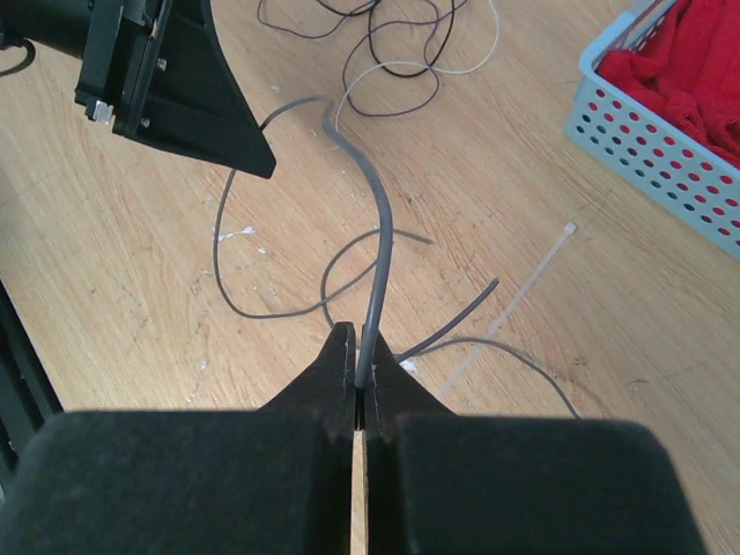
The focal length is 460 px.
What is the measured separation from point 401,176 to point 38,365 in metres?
0.354

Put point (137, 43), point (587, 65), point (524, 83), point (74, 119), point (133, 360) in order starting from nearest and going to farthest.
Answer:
1. point (137, 43)
2. point (587, 65)
3. point (133, 360)
4. point (524, 83)
5. point (74, 119)

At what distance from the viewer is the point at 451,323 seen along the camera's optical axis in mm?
362

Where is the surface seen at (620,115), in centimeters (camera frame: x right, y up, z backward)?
(18.3, 12.2, -33.3)

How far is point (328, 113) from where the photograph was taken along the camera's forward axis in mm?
432

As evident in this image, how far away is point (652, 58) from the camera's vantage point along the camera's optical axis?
0.374m

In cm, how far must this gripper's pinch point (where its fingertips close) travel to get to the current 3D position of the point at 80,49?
18.7

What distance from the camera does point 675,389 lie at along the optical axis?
333mm

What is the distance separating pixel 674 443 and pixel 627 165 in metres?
0.215

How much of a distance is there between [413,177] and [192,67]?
0.222m

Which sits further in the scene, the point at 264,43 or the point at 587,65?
the point at 264,43

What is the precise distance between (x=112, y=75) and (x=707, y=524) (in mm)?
444

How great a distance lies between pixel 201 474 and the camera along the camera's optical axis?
0.100 ft

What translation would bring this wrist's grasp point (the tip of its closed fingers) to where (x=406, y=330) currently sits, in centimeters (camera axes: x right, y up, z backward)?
(3.3, -2.2, -21.5)

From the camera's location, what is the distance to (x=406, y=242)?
0.386 meters

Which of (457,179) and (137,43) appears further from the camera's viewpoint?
(457,179)

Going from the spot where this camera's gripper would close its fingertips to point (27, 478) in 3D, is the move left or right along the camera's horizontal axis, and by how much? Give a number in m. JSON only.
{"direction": "left", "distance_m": 0.018}

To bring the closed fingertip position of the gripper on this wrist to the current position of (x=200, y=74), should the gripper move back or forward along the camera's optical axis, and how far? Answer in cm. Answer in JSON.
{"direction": "forward", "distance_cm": 7.5}

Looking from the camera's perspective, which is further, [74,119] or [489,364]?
[74,119]

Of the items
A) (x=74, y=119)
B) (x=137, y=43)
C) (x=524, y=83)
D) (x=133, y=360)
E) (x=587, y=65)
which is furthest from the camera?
(x=74, y=119)

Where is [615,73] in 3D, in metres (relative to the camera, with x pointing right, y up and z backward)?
(0.186, 0.158, -0.344)

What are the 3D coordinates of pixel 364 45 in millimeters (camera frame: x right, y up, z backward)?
(-8, 235, -453)

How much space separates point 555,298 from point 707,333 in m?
0.113

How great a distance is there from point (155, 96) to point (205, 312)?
8.10 inches

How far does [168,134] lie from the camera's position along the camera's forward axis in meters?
0.233

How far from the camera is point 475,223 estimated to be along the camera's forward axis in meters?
0.386

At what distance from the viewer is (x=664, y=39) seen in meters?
0.372
